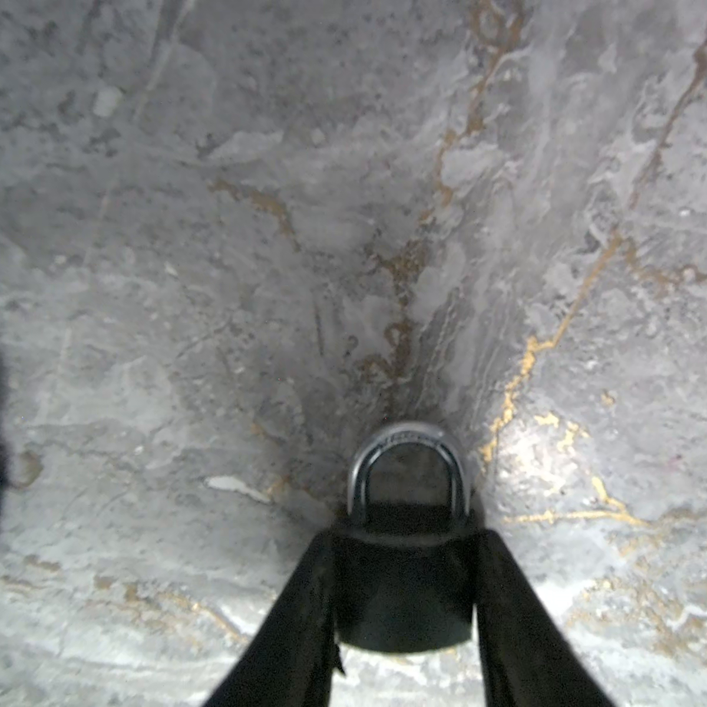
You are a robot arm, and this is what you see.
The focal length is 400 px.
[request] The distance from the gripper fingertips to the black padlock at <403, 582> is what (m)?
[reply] 0.013 m
